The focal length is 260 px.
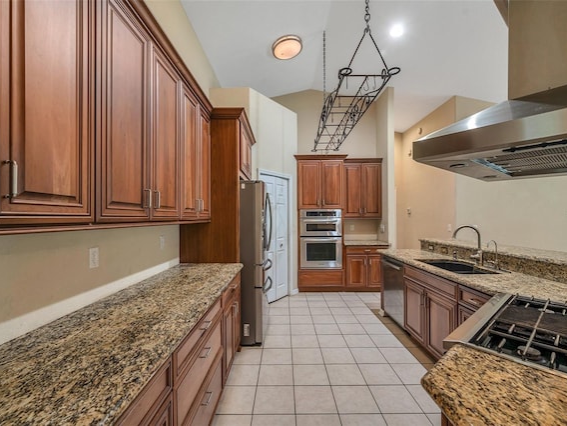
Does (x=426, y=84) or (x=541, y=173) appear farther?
(x=426, y=84)

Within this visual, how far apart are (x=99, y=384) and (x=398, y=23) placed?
14.5ft

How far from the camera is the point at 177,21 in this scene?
2.50 metres

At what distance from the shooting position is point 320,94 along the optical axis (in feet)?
18.2

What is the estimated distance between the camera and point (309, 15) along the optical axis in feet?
10.7

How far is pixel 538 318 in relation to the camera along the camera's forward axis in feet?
3.95

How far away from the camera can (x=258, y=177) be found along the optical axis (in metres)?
3.96

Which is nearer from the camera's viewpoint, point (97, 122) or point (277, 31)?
point (97, 122)

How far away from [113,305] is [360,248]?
4.11 meters

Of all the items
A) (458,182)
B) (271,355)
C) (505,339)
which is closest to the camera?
(505,339)

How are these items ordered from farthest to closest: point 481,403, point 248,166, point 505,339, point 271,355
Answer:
point 248,166 → point 271,355 → point 505,339 → point 481,403

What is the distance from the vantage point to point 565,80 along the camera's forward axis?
1.40 m

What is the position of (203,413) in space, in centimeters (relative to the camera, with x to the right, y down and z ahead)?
(-45, 113, 145)

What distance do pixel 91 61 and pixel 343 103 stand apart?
539 cm

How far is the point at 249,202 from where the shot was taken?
2694 mm

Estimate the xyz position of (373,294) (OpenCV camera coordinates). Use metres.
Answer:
(1.65, 1.48, 4.68)

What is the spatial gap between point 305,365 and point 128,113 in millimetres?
2455

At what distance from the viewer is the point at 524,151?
1.43 m

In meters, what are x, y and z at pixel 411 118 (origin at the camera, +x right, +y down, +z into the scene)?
(2.78, -2.04, 5.57)

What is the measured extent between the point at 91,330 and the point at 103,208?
535 mm

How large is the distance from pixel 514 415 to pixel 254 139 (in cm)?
357

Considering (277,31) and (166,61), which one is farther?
(277,31)

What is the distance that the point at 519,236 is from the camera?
421 cm
